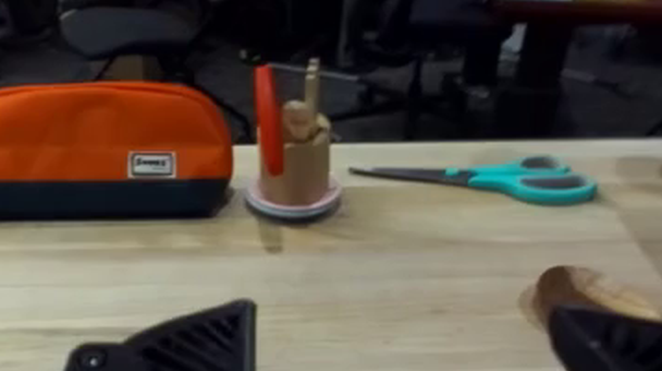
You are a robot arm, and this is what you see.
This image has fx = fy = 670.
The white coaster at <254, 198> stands 1.6 cm high.
